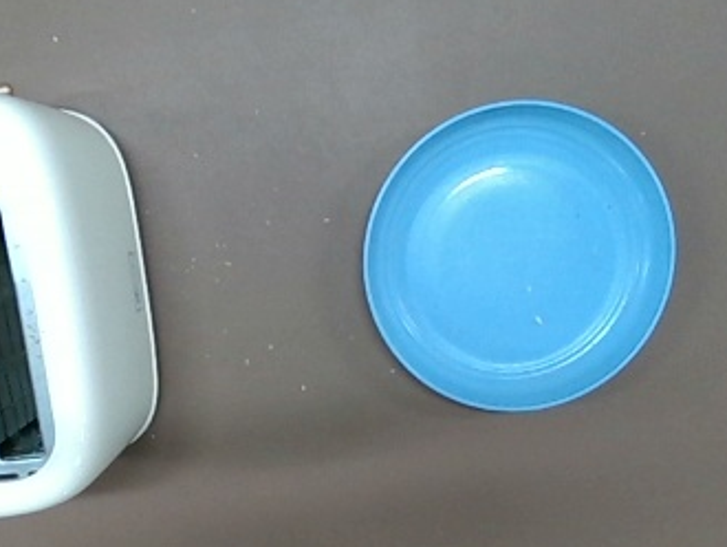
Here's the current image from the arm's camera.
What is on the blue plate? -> A couple of tiny pale crumbs
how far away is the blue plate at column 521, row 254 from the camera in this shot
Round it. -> It's 23 inches away.
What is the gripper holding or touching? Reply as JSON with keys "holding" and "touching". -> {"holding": null, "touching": null}
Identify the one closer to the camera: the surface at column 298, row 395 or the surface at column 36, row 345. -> I'd say the surface at column 36, row 345.
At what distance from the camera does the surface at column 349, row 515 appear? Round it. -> 24 inches from the camera.
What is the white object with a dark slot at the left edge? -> It is a toaster, only partly in view.
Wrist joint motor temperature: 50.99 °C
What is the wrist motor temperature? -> The wrist joint motor temperature is 50.99 °C.
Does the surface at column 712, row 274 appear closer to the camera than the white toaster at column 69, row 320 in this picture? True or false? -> false
